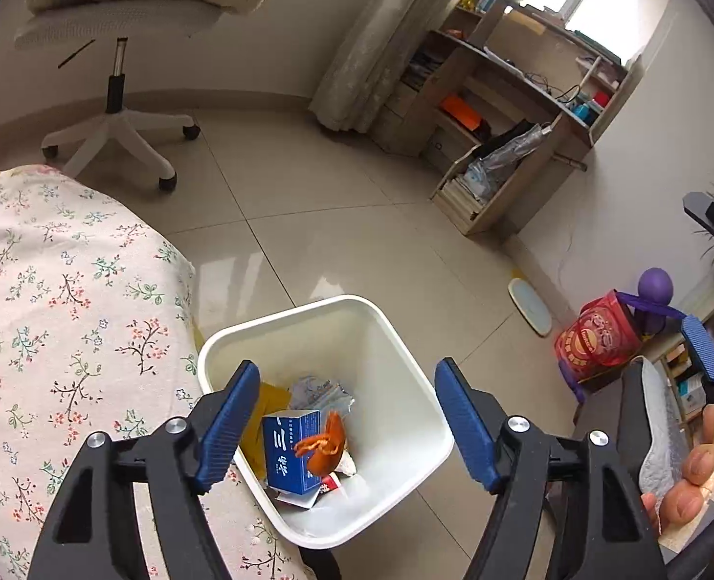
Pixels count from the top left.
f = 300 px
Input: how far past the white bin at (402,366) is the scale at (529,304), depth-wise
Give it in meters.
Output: about 0.789 m
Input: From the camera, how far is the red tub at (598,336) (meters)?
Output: about 0.880 m
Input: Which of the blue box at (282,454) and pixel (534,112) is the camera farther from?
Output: pixel (534,112)
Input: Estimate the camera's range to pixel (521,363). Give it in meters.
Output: about 0.897 m
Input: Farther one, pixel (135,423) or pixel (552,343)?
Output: pixel (552,343)
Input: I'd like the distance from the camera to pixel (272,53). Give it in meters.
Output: about 0.978 m
